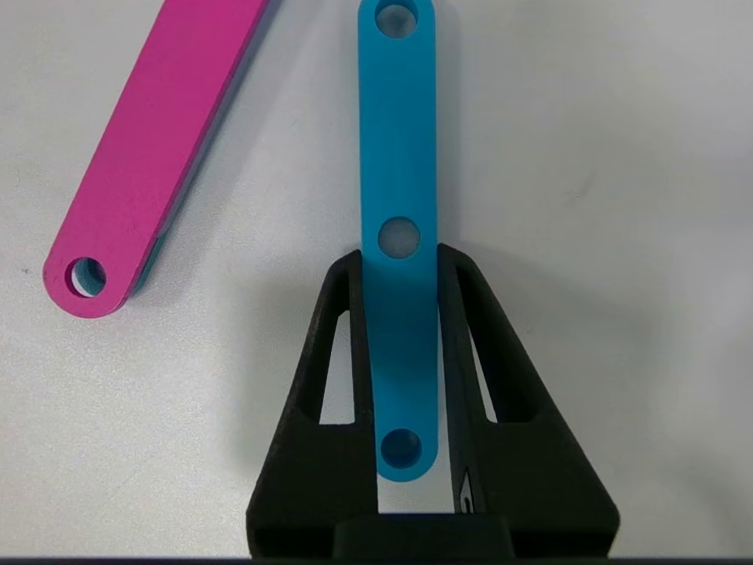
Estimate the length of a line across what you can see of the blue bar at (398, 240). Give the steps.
Physical size ≈ 1.7 cm
Endpoints: (362, 241), (437, 240)
Size in pixels = √((437 - 362)² + (241 - 240)²) = 75 px
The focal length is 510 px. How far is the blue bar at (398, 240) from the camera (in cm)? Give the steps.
Depth = focal length · physical size / size in pixels = 510 · 1.7 / 75 = 11.6 cm
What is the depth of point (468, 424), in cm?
8.4
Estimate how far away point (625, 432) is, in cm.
13.2
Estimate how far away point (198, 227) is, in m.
0.128
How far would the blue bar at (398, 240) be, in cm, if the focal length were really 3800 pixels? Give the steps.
Depth = focal length · physical size / size in pixels = 3800 · 1.7 / 75 = 86.1 cm
